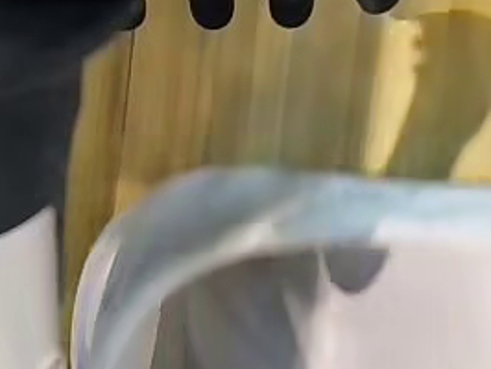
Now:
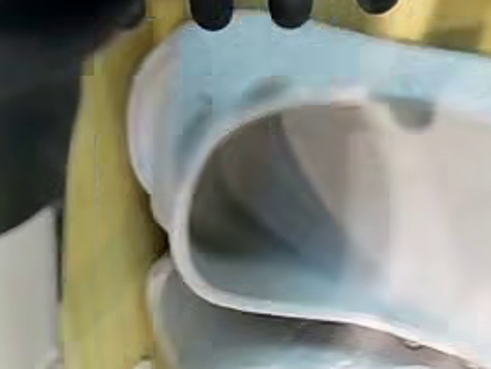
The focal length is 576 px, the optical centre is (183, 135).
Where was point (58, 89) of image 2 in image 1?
on the gripper
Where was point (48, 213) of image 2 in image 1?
on the gripper
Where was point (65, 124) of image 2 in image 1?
on the gripper
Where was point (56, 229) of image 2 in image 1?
on the gripper
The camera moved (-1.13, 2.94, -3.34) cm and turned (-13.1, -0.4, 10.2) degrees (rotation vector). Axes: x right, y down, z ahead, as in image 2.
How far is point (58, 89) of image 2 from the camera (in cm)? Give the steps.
Match in image 1: it moves with the camera, so can't triangulate
Estimated depth ≈ 5.4 cm
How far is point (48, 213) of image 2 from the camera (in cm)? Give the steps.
Match in image 1: it moves with the camera, so can't triangulate
Estimated depth ≈ 5.8 cm
